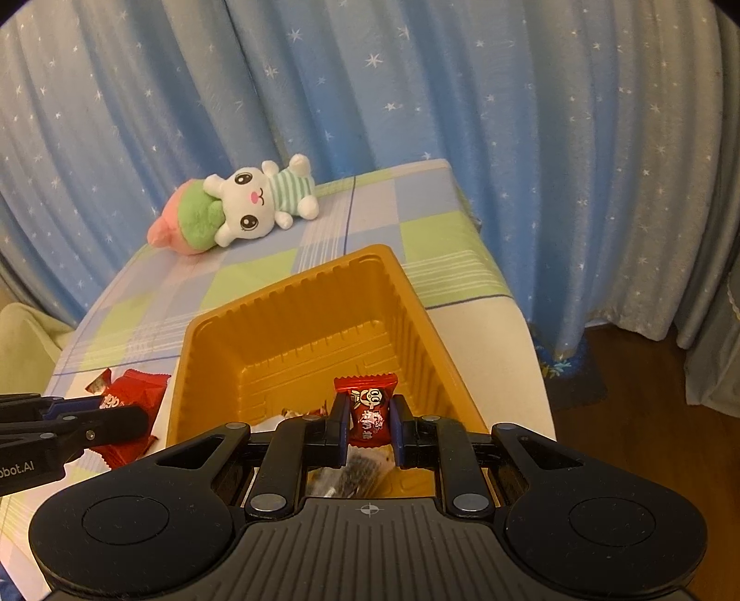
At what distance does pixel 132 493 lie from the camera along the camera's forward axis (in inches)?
1.97

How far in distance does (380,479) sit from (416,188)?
448 mm

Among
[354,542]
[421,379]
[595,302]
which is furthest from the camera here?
[595,302]

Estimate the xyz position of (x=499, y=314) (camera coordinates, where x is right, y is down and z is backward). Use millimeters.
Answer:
(119, -5, -299)

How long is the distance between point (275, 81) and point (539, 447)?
723 millimetres

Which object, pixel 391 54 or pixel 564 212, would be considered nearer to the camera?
pixel 391 54

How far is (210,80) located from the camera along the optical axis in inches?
19.58

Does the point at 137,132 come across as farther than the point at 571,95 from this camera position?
Yes

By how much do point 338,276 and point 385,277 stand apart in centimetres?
4.8

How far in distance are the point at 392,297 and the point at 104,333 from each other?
0.563 m

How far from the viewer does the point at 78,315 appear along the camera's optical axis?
1086 millimetres

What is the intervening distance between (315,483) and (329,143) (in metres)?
0.696

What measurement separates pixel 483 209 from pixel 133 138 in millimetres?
894

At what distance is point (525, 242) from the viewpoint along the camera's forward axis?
32.90 inches

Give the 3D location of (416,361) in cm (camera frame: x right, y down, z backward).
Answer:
(3.4, 2.9, -24.0)

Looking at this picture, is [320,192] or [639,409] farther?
[639,409]

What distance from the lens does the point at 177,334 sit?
1.408 feet

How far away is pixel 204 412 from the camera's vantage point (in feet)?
0.863

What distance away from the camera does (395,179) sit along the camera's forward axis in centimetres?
56.9

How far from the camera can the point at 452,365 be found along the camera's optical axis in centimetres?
20.1

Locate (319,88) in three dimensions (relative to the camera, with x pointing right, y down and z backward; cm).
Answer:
(-10.2, -48.3, -60.4)

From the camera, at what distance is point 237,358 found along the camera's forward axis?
33.7cm

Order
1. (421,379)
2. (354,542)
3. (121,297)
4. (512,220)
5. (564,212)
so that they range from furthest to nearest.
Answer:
(512,220), (564,212), (121,297), (421,379), (354,542)
